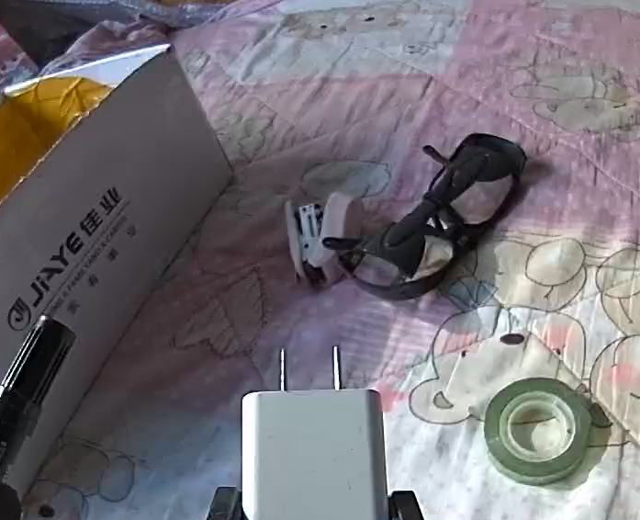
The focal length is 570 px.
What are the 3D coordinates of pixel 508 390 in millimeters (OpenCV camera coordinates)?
(85, 57, 240)

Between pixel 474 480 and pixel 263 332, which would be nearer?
pixel 474 480

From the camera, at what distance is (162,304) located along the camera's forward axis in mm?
360

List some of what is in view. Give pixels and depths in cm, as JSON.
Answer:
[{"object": "charger", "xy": [315, 486], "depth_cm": 10.7}]

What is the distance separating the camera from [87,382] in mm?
325

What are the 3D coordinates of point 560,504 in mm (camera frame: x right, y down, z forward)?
(100, 97, 202)

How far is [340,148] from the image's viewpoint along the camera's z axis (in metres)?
0.422

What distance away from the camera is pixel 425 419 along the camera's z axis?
0.813 ft

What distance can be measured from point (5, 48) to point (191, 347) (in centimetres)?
66.6

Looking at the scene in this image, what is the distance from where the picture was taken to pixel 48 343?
148 mm

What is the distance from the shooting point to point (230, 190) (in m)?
0.428

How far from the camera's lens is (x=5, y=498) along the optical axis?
123 millimetres

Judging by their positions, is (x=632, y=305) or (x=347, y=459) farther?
(x=632, y=305)

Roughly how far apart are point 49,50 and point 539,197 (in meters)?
0.804

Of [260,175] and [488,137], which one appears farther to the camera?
[260,175]

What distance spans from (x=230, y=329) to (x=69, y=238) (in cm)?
10.9

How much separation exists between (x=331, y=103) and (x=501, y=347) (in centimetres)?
28.7

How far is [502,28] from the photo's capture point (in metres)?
0.503
